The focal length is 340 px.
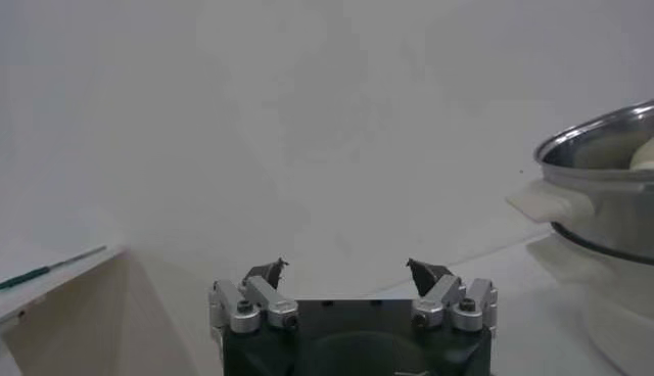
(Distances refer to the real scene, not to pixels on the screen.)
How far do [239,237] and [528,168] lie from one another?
0.562 metres

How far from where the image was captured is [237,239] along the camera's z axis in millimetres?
644

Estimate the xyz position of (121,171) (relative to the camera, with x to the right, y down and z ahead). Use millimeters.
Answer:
(-380, -34, 611)

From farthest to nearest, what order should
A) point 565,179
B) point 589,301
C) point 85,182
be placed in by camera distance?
point 85,182, point 589,301, point 565,179

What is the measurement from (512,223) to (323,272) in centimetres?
37.9

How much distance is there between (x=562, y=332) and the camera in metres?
0.410

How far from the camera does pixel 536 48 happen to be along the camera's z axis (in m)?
0.581

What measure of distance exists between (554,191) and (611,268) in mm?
78

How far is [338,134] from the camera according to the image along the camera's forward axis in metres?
0.606

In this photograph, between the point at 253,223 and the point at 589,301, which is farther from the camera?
the point at 253,223

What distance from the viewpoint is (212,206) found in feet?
2.064

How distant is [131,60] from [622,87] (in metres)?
0.868

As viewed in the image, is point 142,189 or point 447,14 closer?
point 447,14

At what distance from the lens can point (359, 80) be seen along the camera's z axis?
0.588 m

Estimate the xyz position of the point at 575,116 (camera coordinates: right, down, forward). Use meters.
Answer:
(0.453, -0.133, 0.609)

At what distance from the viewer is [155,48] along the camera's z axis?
1.867 ft

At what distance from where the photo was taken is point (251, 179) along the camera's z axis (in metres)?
0.620

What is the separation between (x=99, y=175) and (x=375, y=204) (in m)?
0.512

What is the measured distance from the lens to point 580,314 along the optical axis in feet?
1.399

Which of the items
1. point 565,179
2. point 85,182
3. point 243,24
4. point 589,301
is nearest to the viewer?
point 565,179

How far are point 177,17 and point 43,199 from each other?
416 mm

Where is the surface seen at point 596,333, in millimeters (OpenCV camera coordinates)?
(284, 153, 353)

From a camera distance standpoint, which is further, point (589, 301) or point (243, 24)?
point (243, 24)
